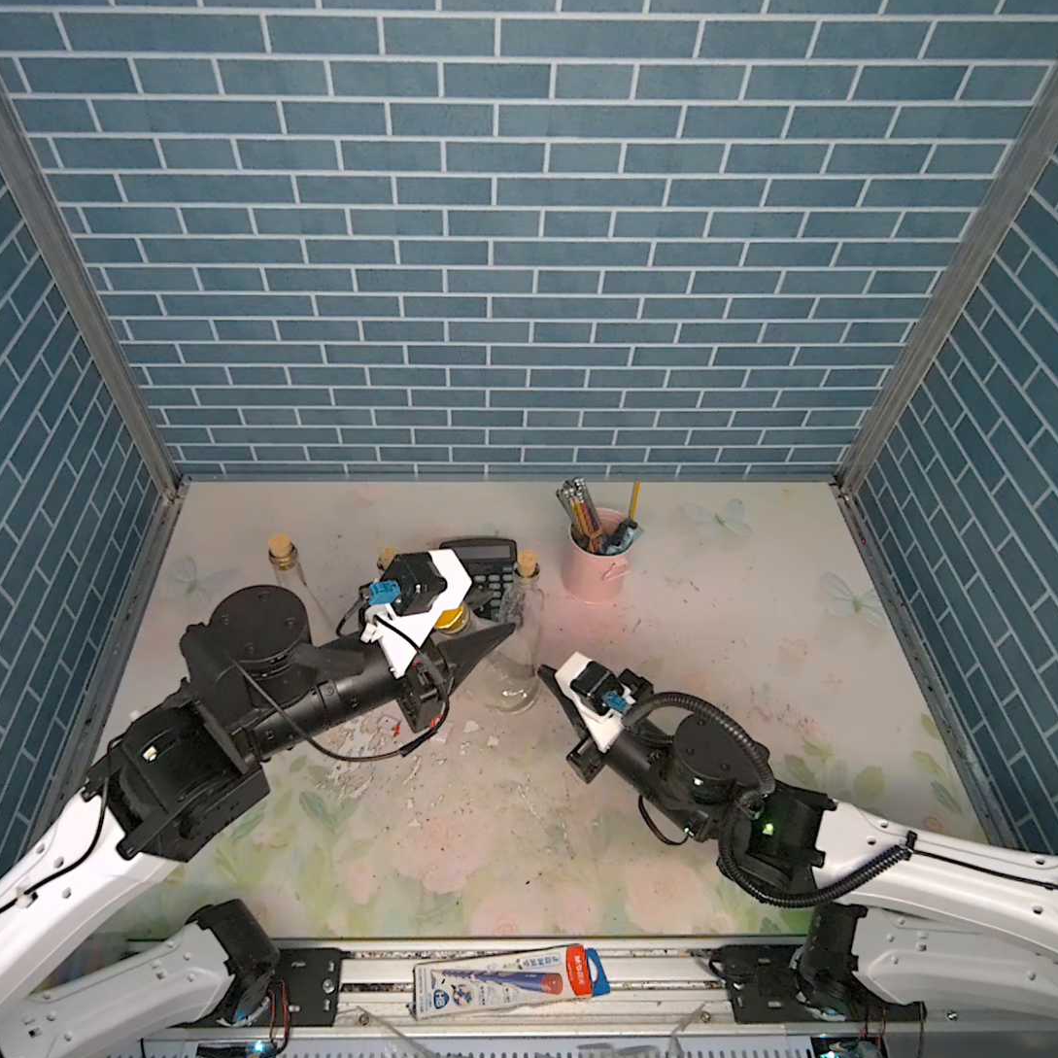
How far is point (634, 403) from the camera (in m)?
1.153
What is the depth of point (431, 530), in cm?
116.2
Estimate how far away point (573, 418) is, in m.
1.174
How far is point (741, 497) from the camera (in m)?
1.223
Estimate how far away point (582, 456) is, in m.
1.243
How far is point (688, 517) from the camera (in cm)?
118.9
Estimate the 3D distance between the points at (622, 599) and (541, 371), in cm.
37.4
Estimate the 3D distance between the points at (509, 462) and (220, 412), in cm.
49.0
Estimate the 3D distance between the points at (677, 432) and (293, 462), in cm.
66.2
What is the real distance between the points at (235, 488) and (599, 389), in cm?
63.4
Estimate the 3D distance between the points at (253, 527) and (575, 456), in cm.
55.8
